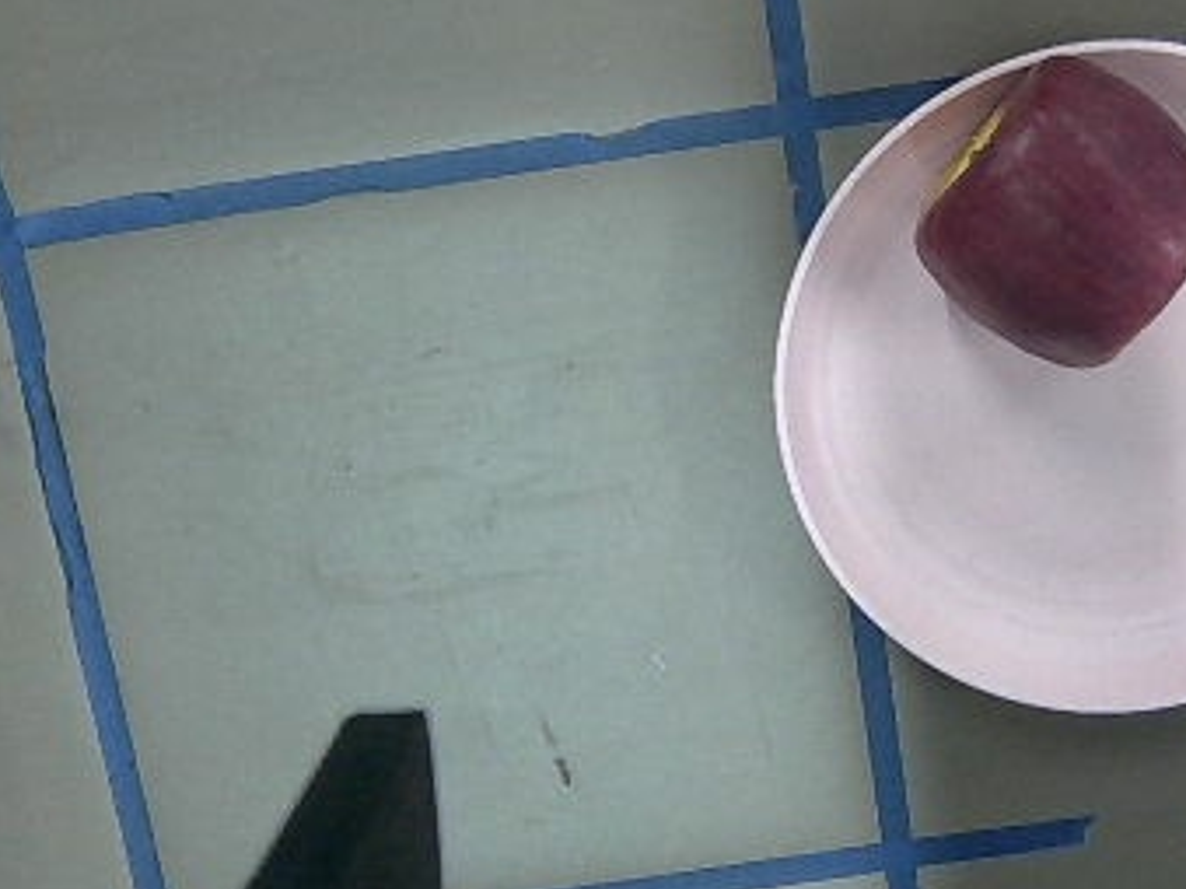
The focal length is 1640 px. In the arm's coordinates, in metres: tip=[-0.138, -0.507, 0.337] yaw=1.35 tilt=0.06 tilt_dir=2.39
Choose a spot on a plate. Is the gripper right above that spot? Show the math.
Plate: at (1166, 537)
Spot straight below the gripper: (836, 317)
Gap right in the image ≈ 0.099 m
Gap up in the image ≈ -0.071 m
Image right, in the arm's axes = (cos(yaw), sin(yaw)) = (cos(1.35), sin(1.35)) = (0.219, 0.976)
Image up, in the arm's axes = (-sin(yaw), cos(yaw)) = (-0.976, 0.219)
Move = gap right * image right + gap up * image up = 0.099 * (0.219, 0.976) + (-0.071) * (-0.976, 0.219) = (0.091, 0.081) m
Goal = tip + move = (-0.138, -0.507) + (0.091, 0.081) = (-0.047, -0.426) m
Length of the move = sqrt(0.091^2 + 0.081^2) = 0.122 m
Lined up (within 0.02 m)? 0.122 >= 0.02, so no
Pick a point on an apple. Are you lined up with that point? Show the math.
Apple: at (1065, 204)
Spot straight below the gripper: (836, 317)
Gap right in the image ≈ 0.057 m
Gap up in the image ≈ 0.035 m
Image right, in the arm's axes = (cos(yaw), sin(yaw)) = (cos(1.35), sin(1.35)) = (0.219, 0.976)
Image up, in the arm's axes = (-sin(yaw), cos(yaw)) = (-0.976, 0.219)
Move = gap right * image right + gap up * image up = 0.057 * (0.219, 0.976) + 0.035 * (-0.976, 0.219) = (-0.022, 0.063) m
Goal = tip + move = (-0.138, -0.507) + (-0.022, 0.063) = (-0.160, -0.444) m
Length of the move = sqrt((-0.022)^2 + 0.063^2) = 0.067 m
Lined up (within 0.02 m)? 0.067 >= 0.02, so no
